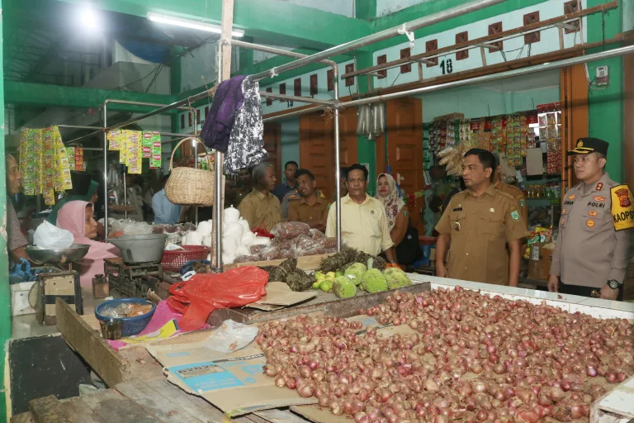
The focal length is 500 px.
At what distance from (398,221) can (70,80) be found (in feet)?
28.5

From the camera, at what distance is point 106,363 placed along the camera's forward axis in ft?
7.32

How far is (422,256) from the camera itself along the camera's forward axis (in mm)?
6668

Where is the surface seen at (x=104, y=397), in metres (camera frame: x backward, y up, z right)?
(-1.91, -0.71, -0.81)

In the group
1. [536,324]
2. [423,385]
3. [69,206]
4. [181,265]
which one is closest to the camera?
[423,385]

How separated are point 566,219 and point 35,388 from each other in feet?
13.7

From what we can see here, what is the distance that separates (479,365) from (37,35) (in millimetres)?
11245

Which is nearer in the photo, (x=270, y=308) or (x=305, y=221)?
(x=270, y=308)

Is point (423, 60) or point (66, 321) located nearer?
point (66, 321)

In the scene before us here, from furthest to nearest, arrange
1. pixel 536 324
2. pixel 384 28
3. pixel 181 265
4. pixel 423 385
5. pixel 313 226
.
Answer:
pixel 384 28, pixel 313 226, pixel 181 265, pixel 536 324, pixel 423 385

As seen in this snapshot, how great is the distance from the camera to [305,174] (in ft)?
21.0

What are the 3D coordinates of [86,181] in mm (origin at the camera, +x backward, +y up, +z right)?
(-10352, 626, -4794)

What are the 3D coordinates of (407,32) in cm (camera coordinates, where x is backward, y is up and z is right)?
(-224, 80, 41)

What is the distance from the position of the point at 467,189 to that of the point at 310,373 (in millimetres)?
3111

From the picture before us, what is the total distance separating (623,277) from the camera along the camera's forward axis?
3.88 meters

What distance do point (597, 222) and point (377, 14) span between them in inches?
201

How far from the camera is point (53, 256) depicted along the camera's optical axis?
10.6 feet

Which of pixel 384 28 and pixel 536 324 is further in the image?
pixel 384 28

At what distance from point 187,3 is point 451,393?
6.03 m

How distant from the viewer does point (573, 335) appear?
7.87ft

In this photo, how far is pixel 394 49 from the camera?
721cm

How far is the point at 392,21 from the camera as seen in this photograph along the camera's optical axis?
7402mm

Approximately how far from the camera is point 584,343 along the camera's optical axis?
7.49ft
